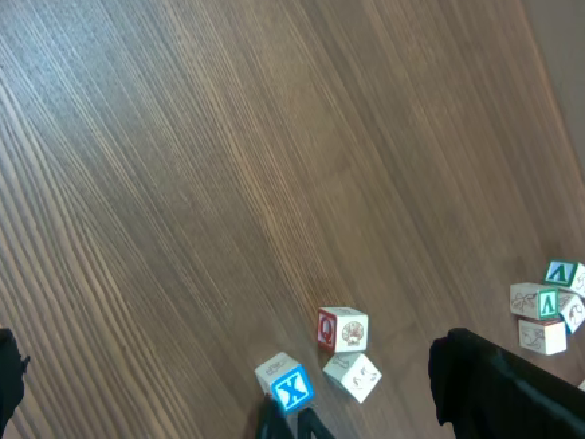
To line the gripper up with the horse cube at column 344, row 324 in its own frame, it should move 9.0 cm right and 17.3 cm down.
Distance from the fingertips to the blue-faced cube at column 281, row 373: 26.3 cm.
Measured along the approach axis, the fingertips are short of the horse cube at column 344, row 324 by 20.0 cm.
